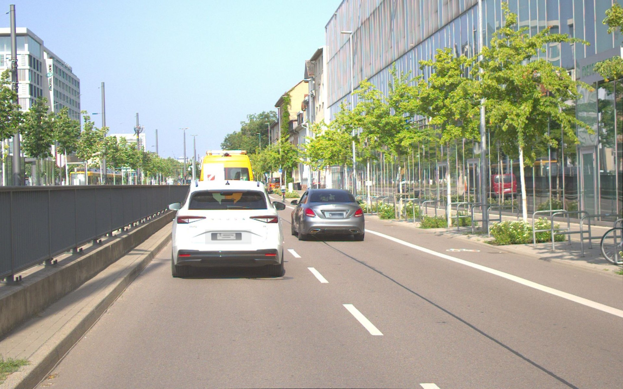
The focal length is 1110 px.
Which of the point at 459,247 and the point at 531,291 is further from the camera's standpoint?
the point at 459,247

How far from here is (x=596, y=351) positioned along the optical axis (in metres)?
11.1

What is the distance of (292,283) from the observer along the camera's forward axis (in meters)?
18.0

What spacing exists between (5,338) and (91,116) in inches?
2690

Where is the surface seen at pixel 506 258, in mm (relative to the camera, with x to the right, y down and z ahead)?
(4541, 1555, 25596)

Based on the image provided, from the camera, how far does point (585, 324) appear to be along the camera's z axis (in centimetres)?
1322

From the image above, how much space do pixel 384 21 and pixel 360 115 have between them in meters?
22.5

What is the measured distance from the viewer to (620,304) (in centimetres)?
1552

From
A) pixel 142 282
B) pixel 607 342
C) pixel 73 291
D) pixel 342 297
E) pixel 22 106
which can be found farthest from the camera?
pixel 22 106

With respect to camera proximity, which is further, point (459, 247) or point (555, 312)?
point (459, 247)

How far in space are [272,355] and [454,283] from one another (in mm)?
8340

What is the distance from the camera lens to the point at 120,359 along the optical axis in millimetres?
10488

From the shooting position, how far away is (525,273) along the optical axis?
69.0 ft

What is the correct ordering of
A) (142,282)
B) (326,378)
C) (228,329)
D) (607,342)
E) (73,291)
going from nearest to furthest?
(326,378)
(607,342)
(228,329)
(73,291)
(142,282)

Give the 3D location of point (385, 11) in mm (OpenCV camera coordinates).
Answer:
(5406, -12624, 78756)

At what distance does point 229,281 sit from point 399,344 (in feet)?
25.8

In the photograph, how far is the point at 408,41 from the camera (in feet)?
227

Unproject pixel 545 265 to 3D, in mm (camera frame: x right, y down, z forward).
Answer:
(4908, 1550, 23079)

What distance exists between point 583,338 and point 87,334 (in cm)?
530

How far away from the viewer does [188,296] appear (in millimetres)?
16695

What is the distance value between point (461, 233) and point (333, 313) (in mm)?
22515

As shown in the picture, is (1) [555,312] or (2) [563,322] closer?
(2) [563,322]

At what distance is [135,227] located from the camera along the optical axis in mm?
24525
